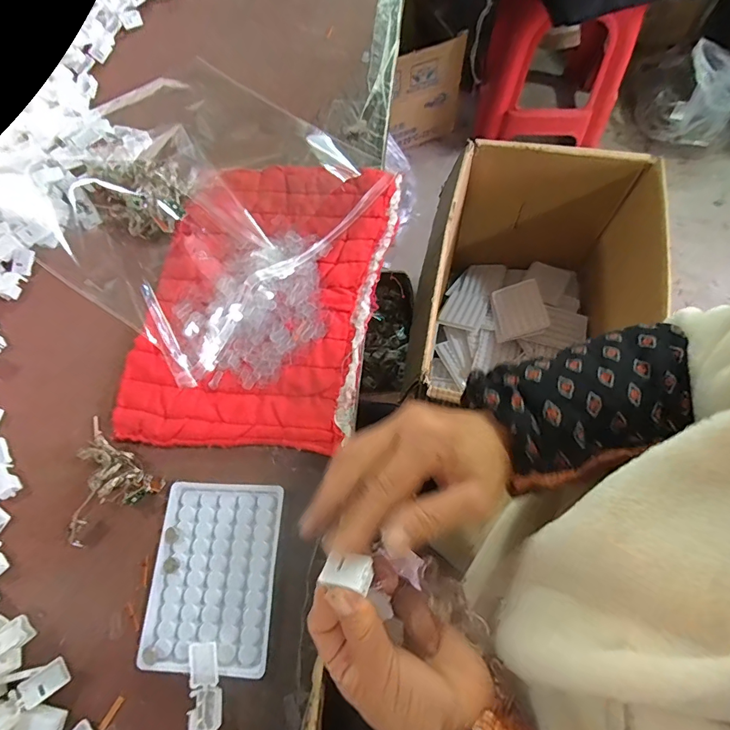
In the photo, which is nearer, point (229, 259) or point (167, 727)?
point (167, 727)

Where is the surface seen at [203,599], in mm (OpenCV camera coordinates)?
(-122, 177, 321)

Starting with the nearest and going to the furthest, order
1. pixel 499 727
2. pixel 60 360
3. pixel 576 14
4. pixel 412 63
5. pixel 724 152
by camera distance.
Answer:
pixel 499 727 < pixel 60 360 < pixel 576 14 < pixel 412 63 < pixel 724 152

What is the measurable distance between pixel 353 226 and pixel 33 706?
1.506 ft

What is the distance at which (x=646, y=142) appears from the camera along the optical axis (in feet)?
4.453

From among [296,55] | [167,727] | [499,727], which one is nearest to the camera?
[499,727]

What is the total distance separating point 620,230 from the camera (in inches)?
31.71

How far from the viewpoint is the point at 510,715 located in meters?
0.224

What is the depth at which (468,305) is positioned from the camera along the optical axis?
0.967 meters

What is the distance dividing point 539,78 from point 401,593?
68.72 inches

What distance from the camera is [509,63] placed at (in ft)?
3.824

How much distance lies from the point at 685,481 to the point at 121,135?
2.027 feet

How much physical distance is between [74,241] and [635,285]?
93.4cm

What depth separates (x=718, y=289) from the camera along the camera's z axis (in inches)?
46.64

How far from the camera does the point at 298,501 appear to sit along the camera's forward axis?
1.125ft

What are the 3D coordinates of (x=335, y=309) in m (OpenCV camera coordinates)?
(-0.028, -0.052, 0.397)

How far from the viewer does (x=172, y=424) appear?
0.369 meters

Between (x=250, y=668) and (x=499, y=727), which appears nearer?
(x=499, y=727)

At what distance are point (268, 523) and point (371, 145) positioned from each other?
1.337 feet

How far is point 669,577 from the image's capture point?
0.188m

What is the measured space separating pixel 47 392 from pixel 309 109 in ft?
1.369

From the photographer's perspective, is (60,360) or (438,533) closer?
(438,533)

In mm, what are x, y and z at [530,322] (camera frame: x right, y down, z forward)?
(344, -89, 884)
